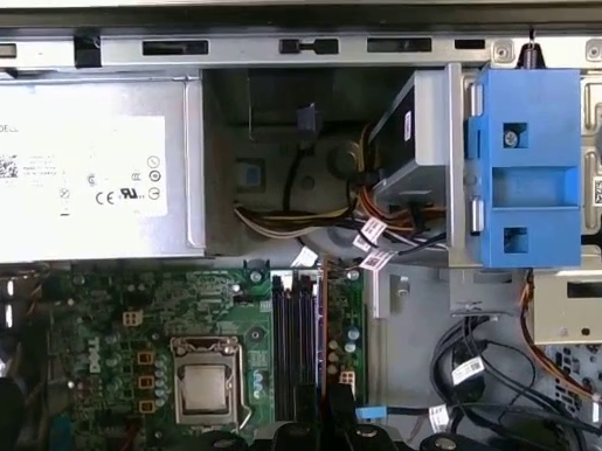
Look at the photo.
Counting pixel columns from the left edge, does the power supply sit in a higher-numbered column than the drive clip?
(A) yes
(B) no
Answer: (B)
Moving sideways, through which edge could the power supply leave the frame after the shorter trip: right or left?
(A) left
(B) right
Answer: (A)
